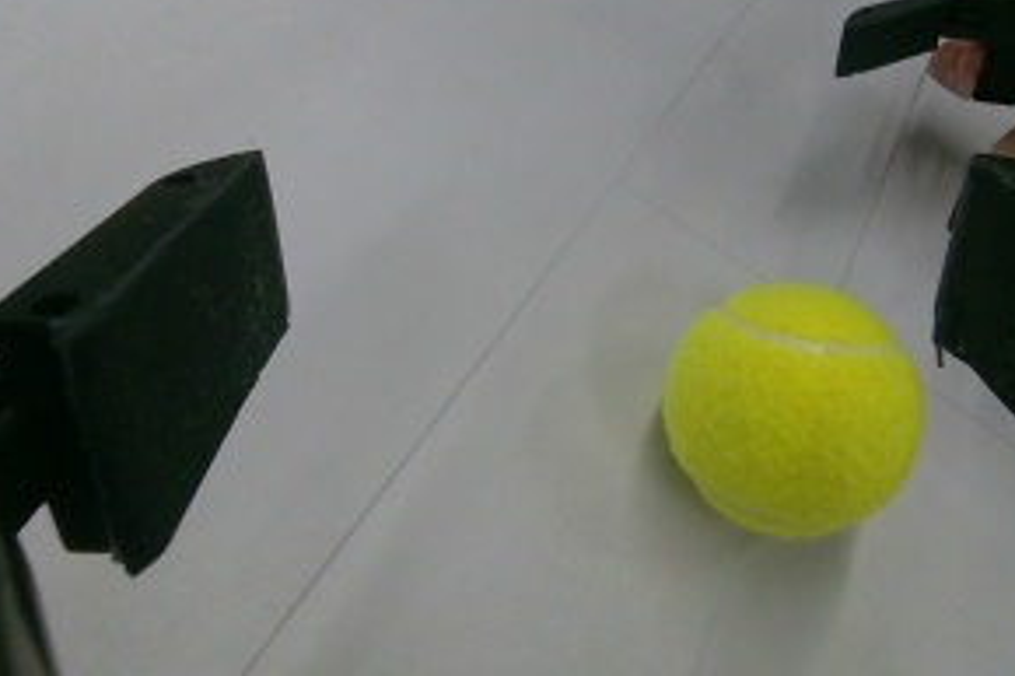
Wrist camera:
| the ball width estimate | 0.064 metres |
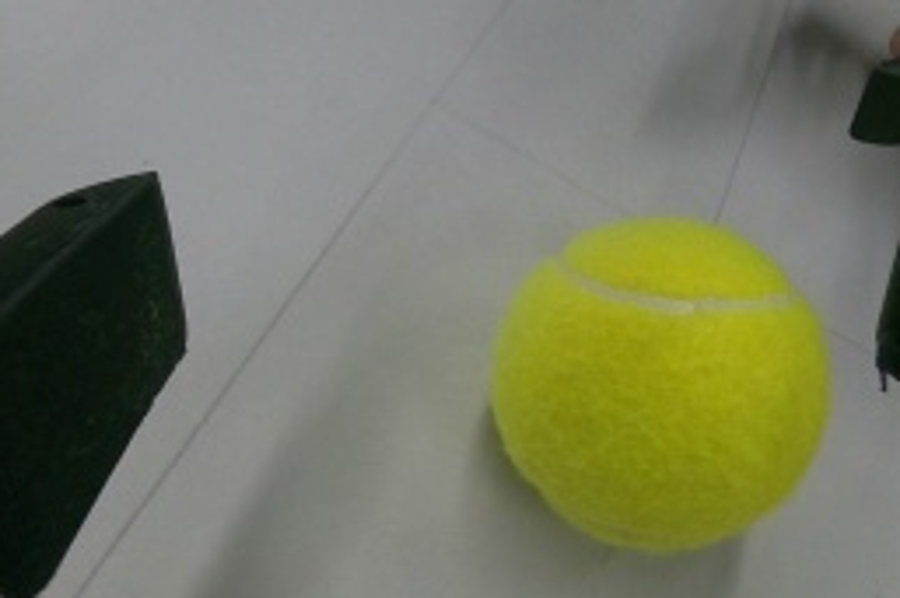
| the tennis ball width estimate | 0.063 metres |
